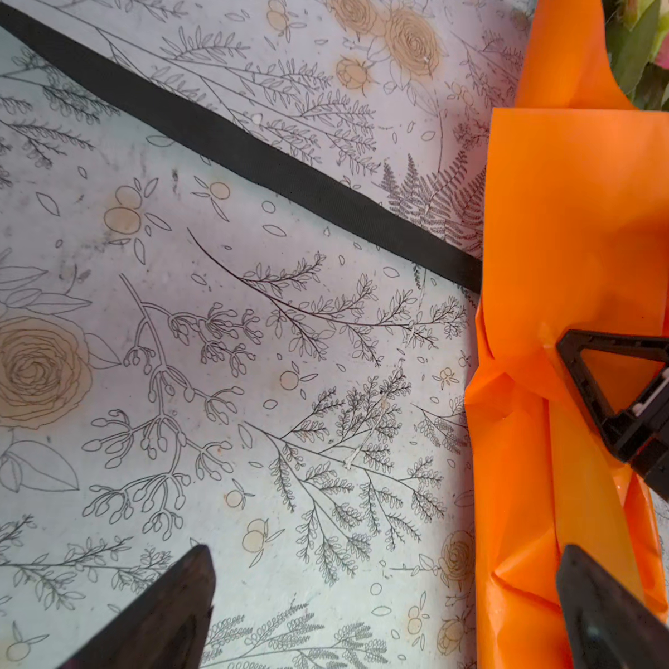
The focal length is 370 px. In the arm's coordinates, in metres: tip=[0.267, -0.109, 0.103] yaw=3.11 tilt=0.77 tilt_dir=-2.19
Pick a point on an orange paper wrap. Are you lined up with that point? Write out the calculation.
Orange paper wrap: pixel (639, 207)
Spot straight below the gripper: (290, 495)
Error right in the picture ~ 0.182 m
Error up in the picture ~ 0.146 m
Picture right, in the arm's axes = (cos(yaw), sin(yaw)) = (cos(3.11), sin(3.11)) = (-1.000, 0.032)
Picture up, in the arm's axes = (-sin(yaw), cos(yaw)) = (-0.032, -1.000)
Move = error right * picture right + error up * picture up = 0.182 * (-1.000, 0.032) + 0.146 * (-0.032, -1.000) = (-0.187, -0.140) m
Goal = tip + move = (0.267, -0.109) + (-0.187, -0.140) = (0.080, -0.249) m
Length of the move = sqrt((-0.187)**2 + (-0.140)**2) = 0.234 m
Lined up (within 0.02 m)? 0.234 >= 0.02, so no
